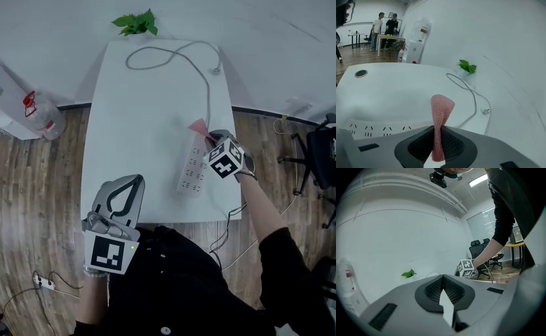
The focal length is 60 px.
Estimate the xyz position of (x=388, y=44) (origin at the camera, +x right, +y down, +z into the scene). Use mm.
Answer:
(-2542, -2075, 2479)

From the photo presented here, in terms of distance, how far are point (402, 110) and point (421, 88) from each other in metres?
0.14

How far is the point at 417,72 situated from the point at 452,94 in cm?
25.1

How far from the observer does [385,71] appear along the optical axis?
0.26m

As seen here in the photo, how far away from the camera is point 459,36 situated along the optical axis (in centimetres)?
69.6

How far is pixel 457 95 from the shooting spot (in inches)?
14.75

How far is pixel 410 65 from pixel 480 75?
2.036 feet

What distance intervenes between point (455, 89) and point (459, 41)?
0.63 meters

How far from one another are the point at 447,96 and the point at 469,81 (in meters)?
0.45

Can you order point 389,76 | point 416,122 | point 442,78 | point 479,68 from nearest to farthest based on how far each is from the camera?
point 416,122
point 389,76
point 442,78
point 479,68

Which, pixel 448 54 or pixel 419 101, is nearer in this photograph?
pixel 419 101

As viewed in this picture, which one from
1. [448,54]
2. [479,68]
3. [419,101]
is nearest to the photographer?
[419,101]

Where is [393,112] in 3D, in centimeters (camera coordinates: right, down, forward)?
(-13.6, 7.8, 14.7)

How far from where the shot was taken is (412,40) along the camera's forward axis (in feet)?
3.49

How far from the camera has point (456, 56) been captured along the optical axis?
0.75 metres

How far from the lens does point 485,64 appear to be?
548 millimetres

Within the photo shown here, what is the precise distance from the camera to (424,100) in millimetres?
239

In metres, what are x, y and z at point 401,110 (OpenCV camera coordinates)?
(-0.120, 0.078, 0.163)

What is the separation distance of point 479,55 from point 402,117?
756 mm

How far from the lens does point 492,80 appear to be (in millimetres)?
510

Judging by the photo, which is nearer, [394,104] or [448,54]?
[394,104]

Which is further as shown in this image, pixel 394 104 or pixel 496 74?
pixel 496 74

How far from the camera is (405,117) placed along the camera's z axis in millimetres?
154
